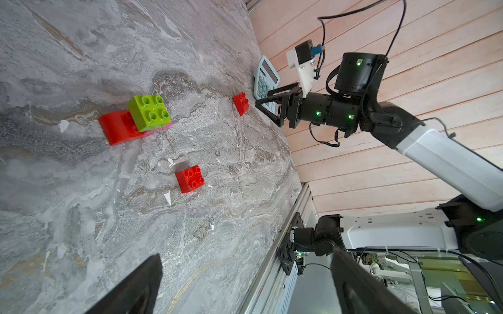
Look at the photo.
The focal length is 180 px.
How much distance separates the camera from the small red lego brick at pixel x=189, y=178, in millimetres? Approximately 262 millimetres.
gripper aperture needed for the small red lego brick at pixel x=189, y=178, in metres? The small red lego brick at pixel x=189, y=178: about 0.034 metres.
